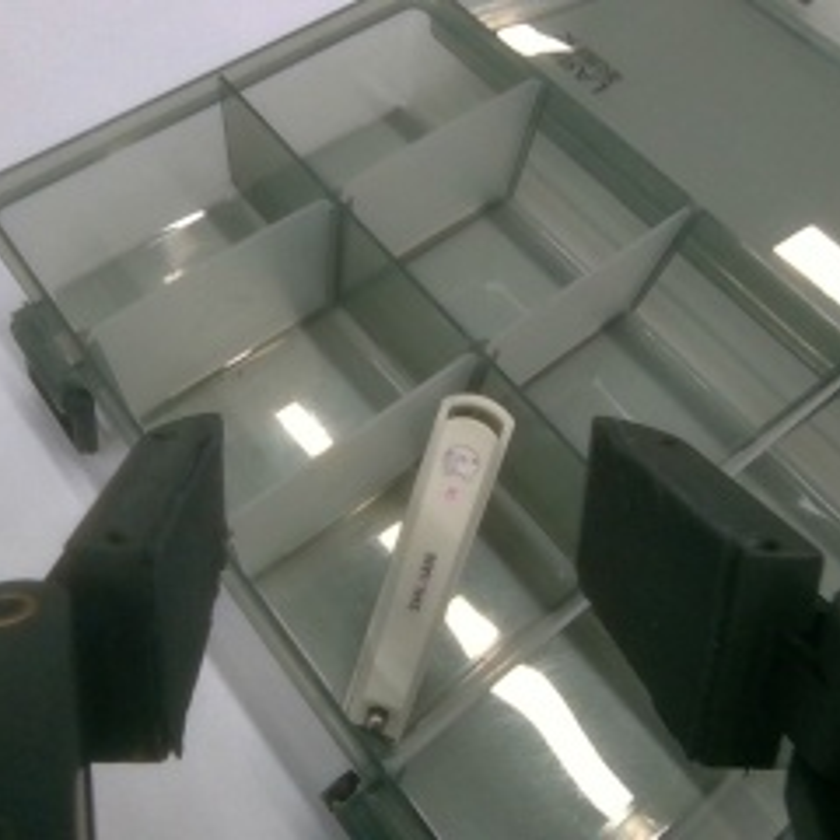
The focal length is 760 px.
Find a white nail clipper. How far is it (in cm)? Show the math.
Location: (467, 439)
Opposite edges: (392, 553), (458, 575)
Size in the image = sqrt((458 - 392)**2 + (575 - 553)**2) = 70 px
Real size ~ 1.3 cm
Distance = focal length * real size / size in the image = 760 * 1.3 / 70 = 14.1 cm
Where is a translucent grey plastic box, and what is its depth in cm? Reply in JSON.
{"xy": [358, 236], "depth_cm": 16.5}
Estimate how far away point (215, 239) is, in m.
0.210
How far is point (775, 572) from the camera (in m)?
0.061
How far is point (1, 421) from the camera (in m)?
0.186
